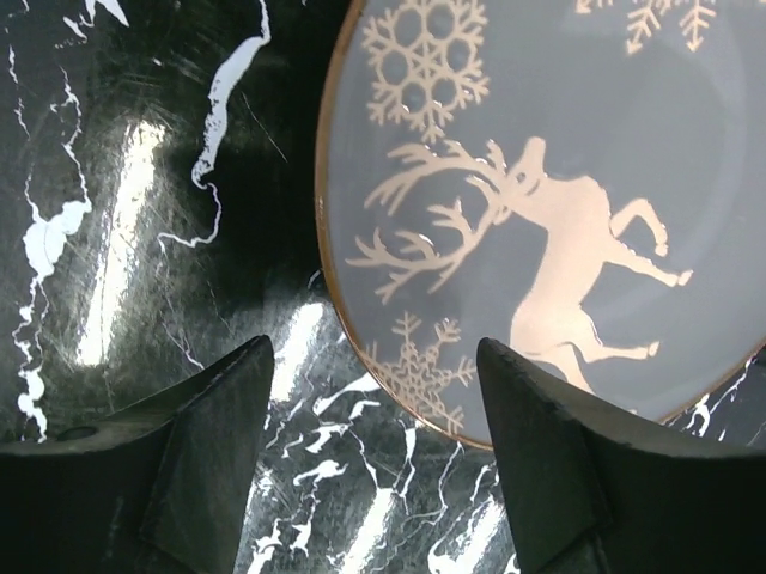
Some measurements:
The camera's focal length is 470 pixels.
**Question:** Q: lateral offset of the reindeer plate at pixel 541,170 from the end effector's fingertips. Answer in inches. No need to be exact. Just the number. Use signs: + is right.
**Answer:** +2

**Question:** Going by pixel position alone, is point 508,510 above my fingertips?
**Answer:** no

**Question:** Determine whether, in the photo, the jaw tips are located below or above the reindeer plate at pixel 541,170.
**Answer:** below

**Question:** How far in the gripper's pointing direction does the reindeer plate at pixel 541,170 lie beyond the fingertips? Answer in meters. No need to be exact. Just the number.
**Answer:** 0.05

